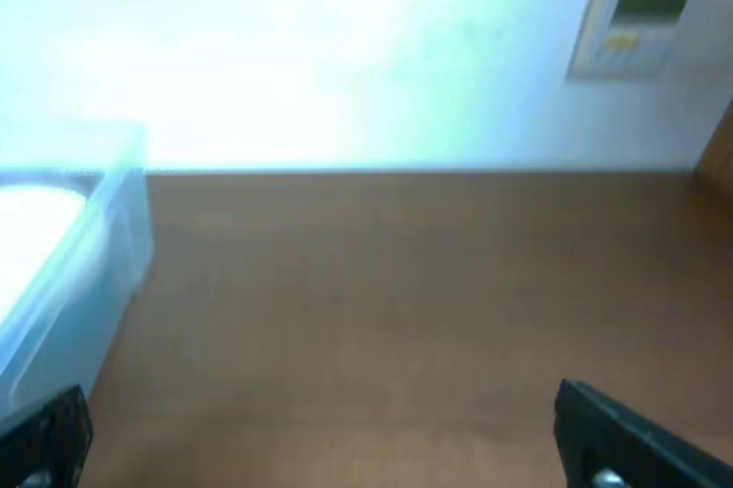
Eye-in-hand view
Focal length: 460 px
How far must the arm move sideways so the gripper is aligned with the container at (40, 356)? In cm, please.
16.0 to the left

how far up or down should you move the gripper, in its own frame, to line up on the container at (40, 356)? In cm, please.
10.3 down

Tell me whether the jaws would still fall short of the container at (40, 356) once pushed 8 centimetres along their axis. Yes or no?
Yes.

